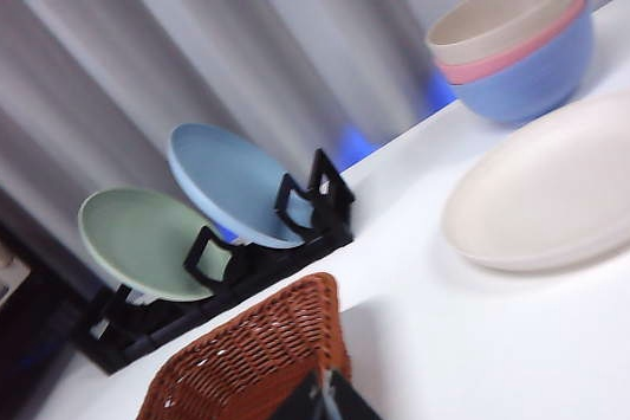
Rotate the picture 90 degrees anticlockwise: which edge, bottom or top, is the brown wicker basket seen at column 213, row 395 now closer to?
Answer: bottom
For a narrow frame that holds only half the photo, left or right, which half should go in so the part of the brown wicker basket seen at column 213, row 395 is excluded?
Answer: right
